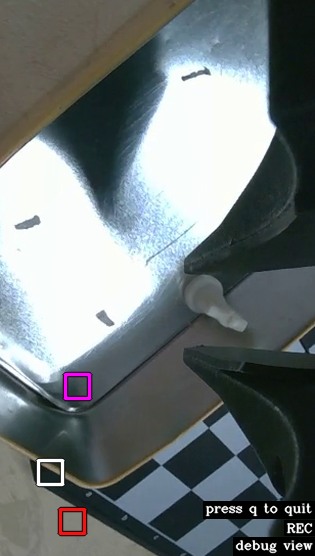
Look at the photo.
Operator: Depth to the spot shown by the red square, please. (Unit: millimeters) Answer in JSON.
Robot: {"result_mm": 244}
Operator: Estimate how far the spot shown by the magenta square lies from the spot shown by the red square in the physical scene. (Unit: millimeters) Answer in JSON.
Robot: {"result_mm": 100}
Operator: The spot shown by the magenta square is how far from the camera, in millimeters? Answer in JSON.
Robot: {"result_mm": 202}
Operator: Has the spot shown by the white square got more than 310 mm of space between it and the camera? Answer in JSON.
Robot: {"result": false}
